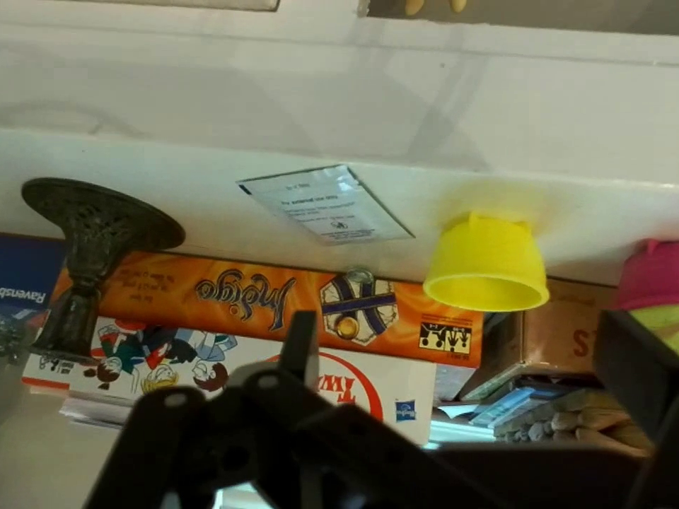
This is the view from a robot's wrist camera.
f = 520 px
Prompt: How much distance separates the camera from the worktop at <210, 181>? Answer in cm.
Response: 26.3 centimeters

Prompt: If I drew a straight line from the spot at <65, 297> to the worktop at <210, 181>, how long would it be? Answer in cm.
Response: 12.1 centimeters

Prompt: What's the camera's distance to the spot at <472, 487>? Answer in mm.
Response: 74 millimeters

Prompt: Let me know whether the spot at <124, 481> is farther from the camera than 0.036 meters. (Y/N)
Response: Y

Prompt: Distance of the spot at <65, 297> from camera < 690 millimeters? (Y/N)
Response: Y

